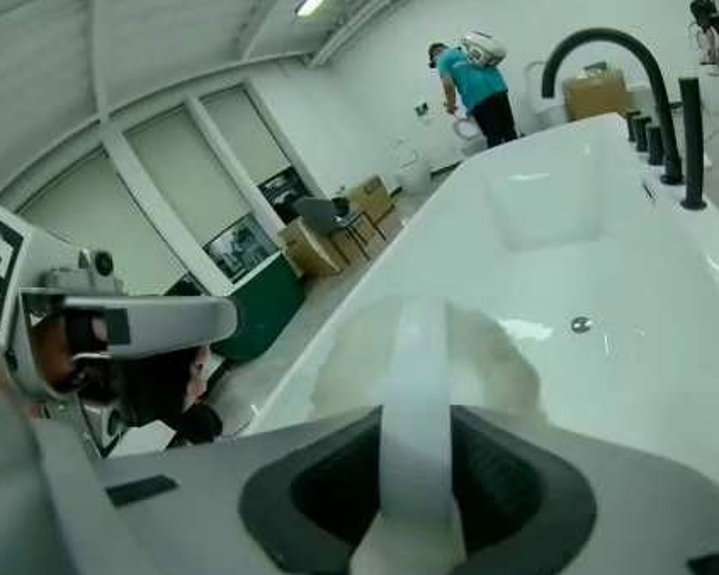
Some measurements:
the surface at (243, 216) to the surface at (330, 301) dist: 1.59 metres.
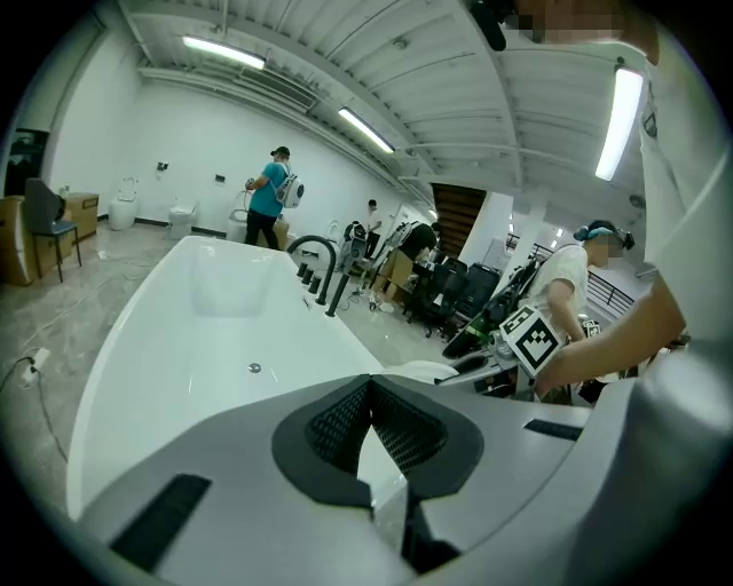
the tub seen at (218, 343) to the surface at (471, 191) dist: 4.47 metres.
